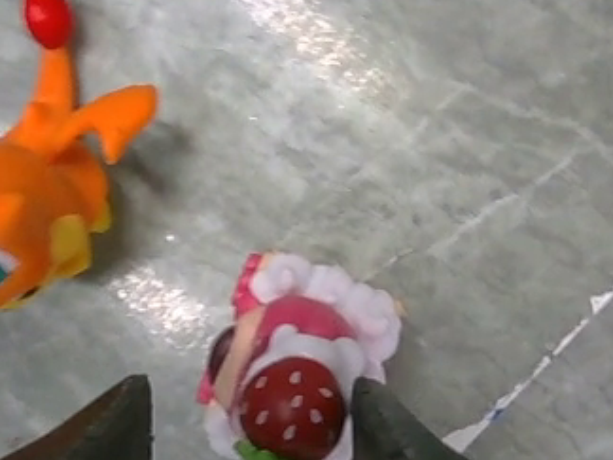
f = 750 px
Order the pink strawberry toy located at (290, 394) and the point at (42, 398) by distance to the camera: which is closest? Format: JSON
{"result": "pink strawberry toy located at (290, 394)"}
